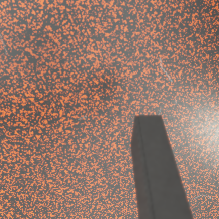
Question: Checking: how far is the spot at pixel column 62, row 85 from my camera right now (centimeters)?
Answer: Approximately 12.3 cm.

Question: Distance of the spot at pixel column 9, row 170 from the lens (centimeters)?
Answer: Approximately 13.5 cm.

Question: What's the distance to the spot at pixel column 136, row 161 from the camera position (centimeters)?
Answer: Approximately 8.3 cm.

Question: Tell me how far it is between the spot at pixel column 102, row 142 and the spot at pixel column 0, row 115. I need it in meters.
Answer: Approximately 0.059 m.

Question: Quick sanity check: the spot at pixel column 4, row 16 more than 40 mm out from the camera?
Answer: Yes.

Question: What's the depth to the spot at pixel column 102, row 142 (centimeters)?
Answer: Approximately 13.9 cm.

